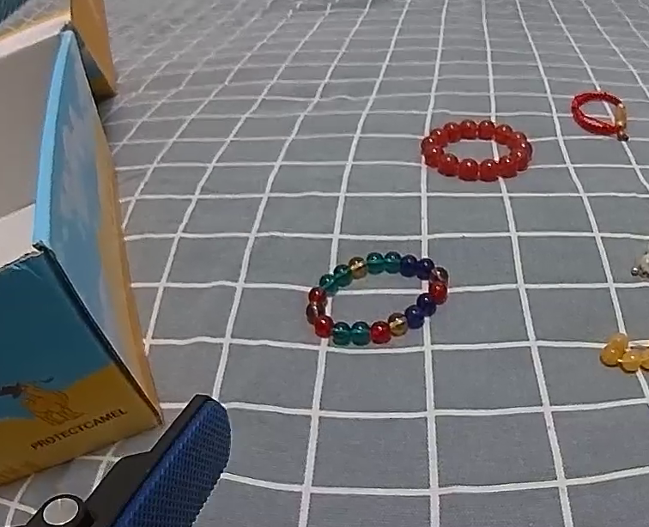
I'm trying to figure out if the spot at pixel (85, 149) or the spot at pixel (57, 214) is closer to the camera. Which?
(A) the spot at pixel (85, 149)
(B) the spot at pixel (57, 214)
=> (B)
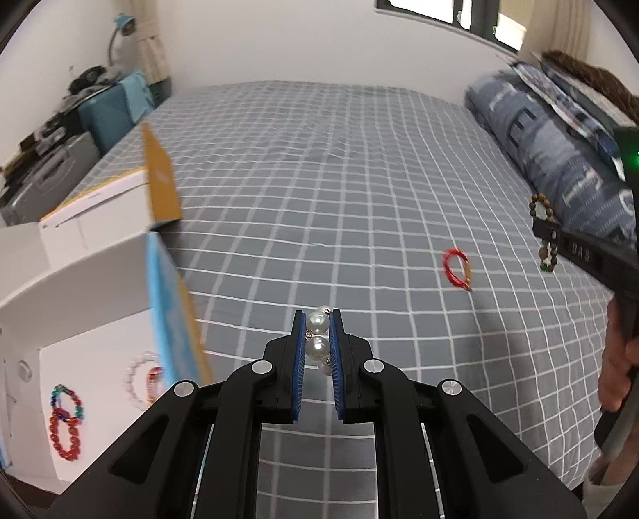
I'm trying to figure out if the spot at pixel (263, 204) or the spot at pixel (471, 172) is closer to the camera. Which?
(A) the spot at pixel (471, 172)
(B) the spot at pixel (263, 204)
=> (B)
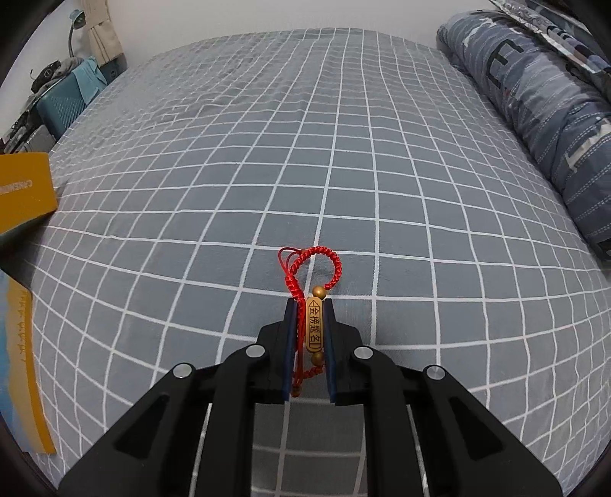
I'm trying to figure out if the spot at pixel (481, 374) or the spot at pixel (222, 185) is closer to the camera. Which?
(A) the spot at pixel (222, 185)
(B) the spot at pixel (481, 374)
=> (B)
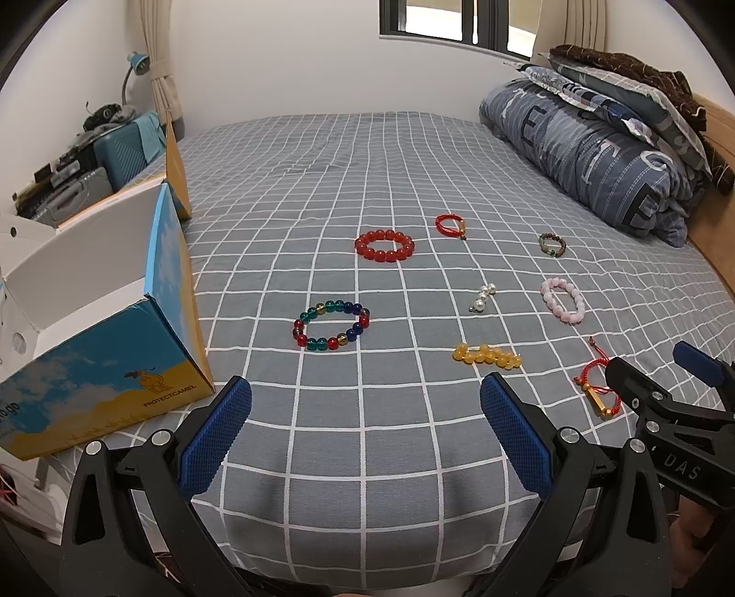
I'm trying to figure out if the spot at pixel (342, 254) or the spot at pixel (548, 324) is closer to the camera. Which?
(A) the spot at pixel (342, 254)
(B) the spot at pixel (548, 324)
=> (B)
